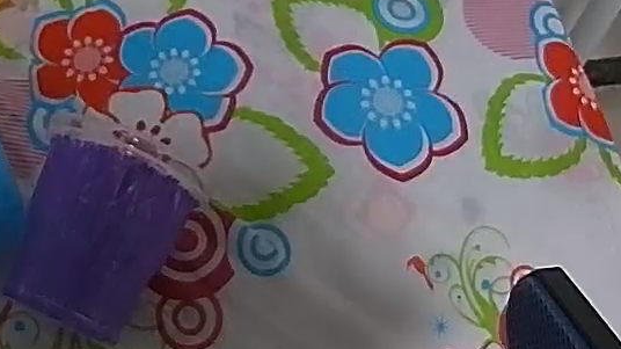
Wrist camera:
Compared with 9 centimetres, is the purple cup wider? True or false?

false

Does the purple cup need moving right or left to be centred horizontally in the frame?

right

